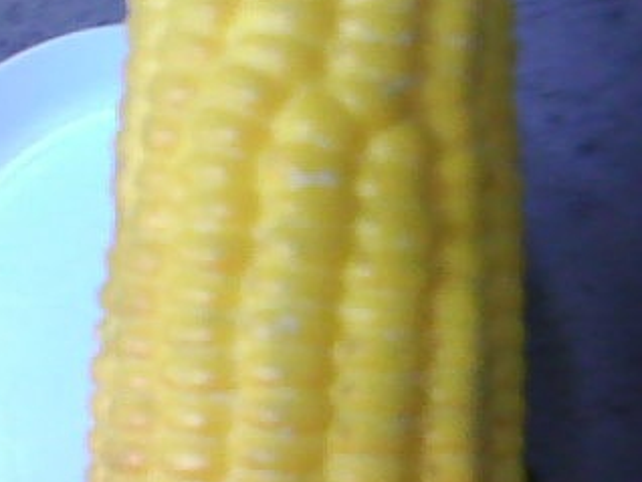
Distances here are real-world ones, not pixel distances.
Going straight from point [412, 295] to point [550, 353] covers twelve centimetres.
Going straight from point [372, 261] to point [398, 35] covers two centimetres.
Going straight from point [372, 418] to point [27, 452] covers eighteen centimetres.
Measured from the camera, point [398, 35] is nine centimetres away.
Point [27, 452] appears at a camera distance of twenty-five centimetres.
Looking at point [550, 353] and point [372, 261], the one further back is point [550, 353].
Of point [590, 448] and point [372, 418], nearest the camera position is point [372, 418].
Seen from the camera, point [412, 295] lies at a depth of nine centimetres.
